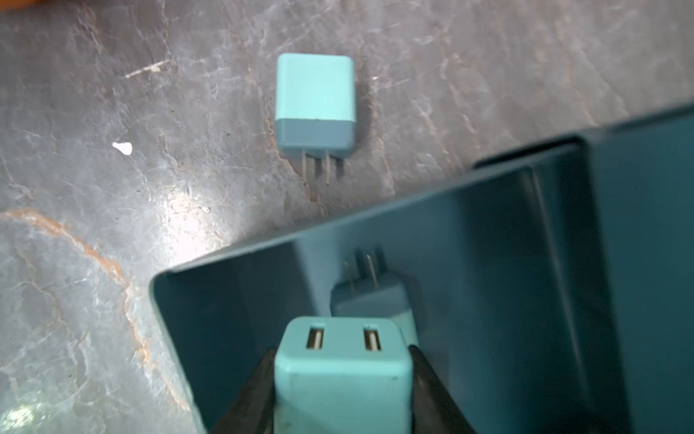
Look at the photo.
State how much farther from the camera point [73, 320] is than the teal plug seen at [343, 378]. Use cm. Return JSON.
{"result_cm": 7.1}
Point [547, 38] is how far from the camera in cm? Return JSON.
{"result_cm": 16.9}
Estimate the true distance between point [73, 320] and the teal plug seen at [343, 378]. Use cm. Return JSON.
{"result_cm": 17.3}
Can you tell how far point [323, 293] is from the camera in cm? Return JSON.
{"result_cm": 15.7}
